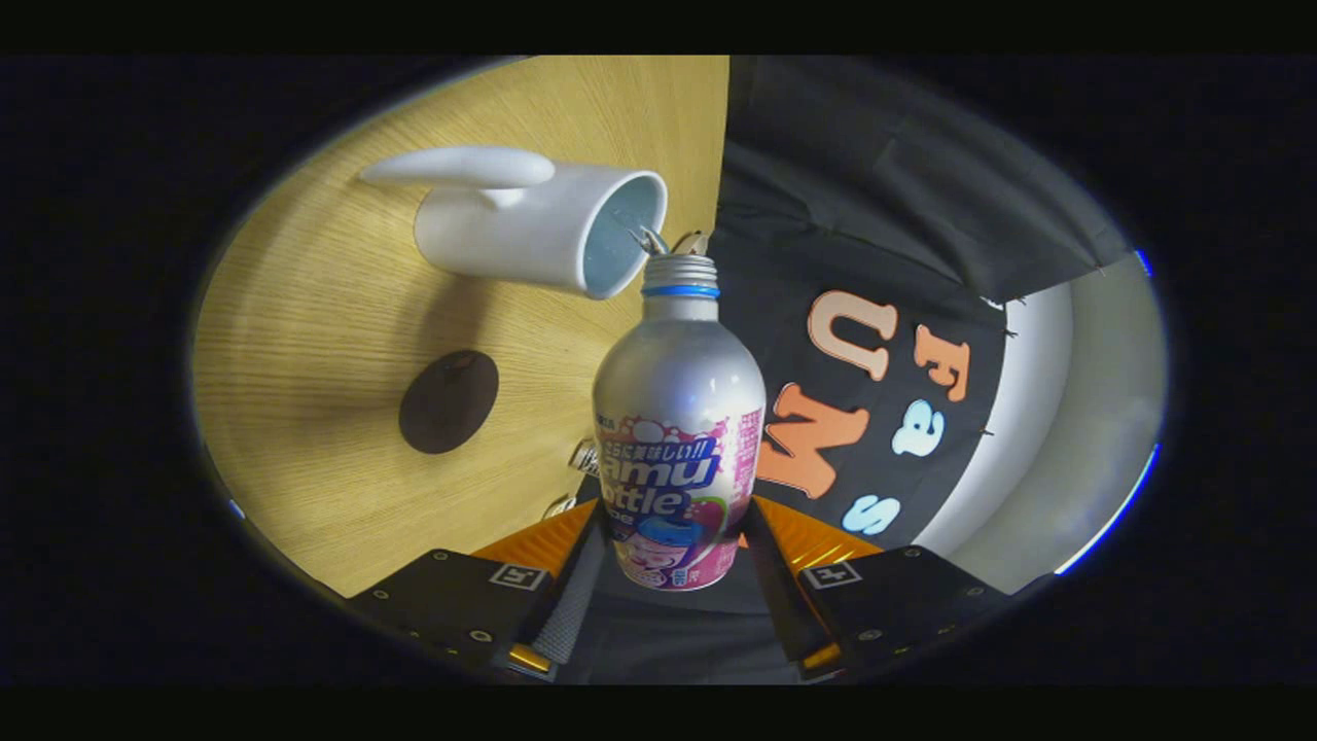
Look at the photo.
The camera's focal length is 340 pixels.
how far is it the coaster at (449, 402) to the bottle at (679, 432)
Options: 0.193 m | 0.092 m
0.193 m

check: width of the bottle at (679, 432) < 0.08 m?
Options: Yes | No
Yes

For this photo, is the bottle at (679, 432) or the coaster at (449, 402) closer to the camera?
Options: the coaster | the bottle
the bottle

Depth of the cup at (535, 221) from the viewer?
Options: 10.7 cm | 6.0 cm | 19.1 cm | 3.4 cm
10.7 cm

